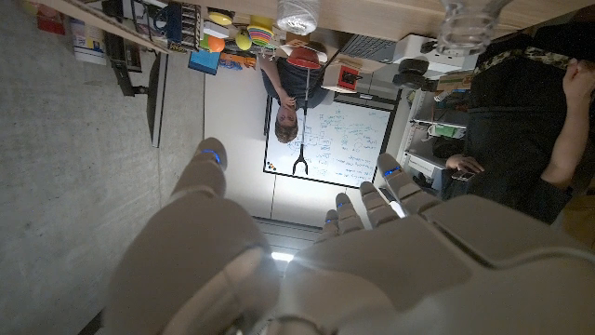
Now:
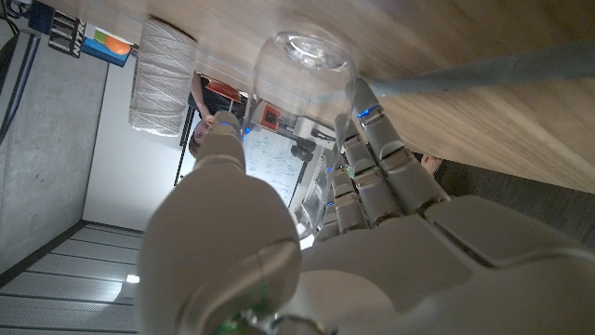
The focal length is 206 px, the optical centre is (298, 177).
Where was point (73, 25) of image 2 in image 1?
[194, 23]
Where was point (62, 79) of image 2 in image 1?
[179, 96]
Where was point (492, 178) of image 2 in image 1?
out of view
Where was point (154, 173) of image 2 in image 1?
[246, 164]
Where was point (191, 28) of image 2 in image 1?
out of view
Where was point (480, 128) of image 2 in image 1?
out of view
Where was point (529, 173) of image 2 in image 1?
out of view
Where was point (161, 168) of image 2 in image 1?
[250, 159]
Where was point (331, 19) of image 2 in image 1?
out of view
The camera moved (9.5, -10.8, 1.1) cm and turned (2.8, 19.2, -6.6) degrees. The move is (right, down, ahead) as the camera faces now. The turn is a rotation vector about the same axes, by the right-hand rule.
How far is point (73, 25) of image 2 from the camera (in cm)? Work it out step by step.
Match in image 1: (194, 23)
Lens distortion: small, but non-square pixels can throw off triangulation
Depth by eye ≈ 52.0 cm
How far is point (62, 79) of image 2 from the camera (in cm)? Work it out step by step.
Match in image 1: (179, 96)
Lens distortion: small, but non-square pixels can throw off triangulation
Depth by eye ≈ 141.0 cm
